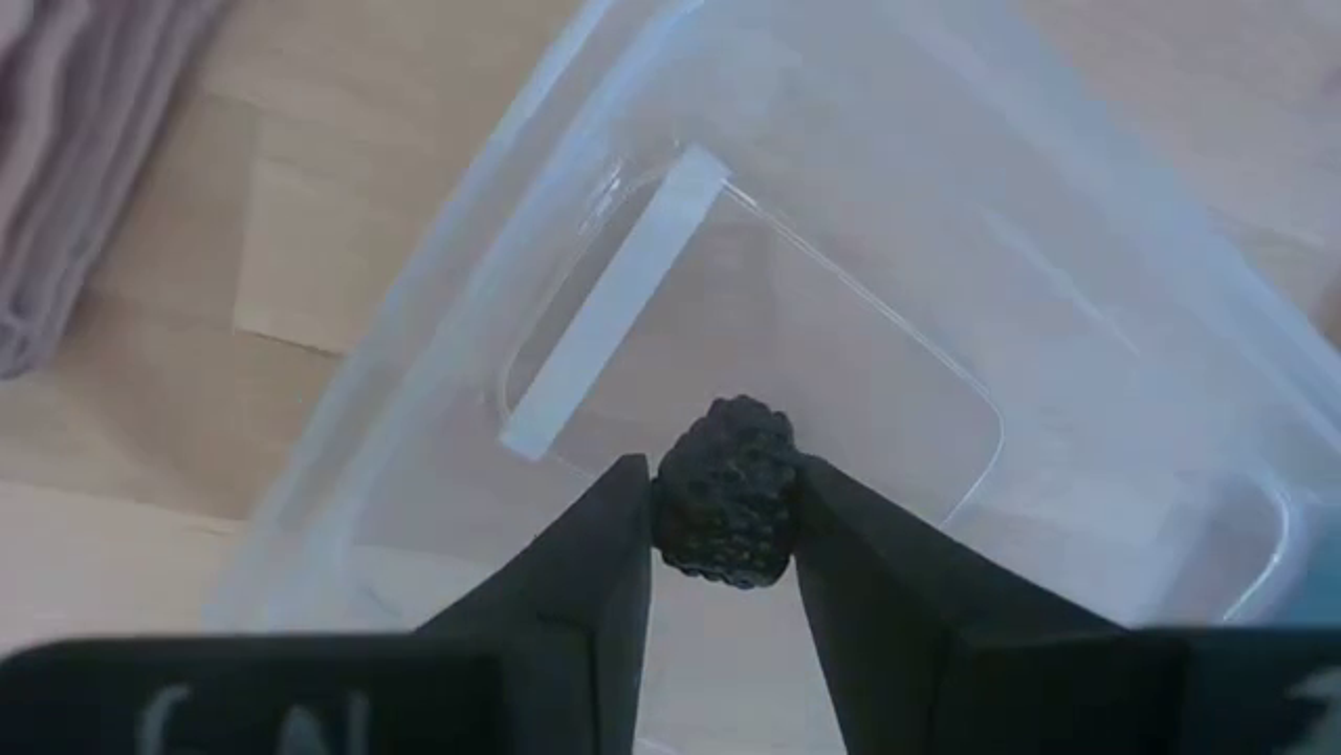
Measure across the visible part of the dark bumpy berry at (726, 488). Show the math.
Physical size ≈ 2.7 cm
Opposite edges: (717, 581), (736, 397)
Size in the image = √((736 − 717)² + (581 − 397)²) = 185 px
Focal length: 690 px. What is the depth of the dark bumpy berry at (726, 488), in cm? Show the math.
Distance from the camera = focal length × physical size / size in the image = 690 × 2.7 / 185 = 10.1 cm
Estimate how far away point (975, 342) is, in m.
0.174
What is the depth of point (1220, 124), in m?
0.164
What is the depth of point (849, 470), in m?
0.181
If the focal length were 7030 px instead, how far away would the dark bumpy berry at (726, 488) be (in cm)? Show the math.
Distance from the camera = focal length × physical size / size in the image = 7030 × 2.7 / 185 = 102.6 cm
